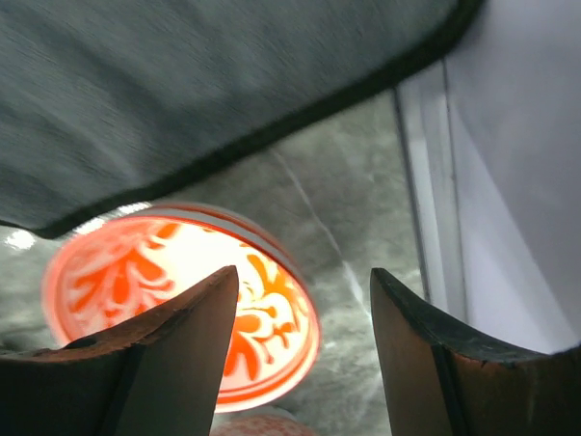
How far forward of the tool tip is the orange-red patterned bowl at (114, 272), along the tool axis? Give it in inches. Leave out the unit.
0.7
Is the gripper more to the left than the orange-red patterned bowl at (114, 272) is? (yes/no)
no
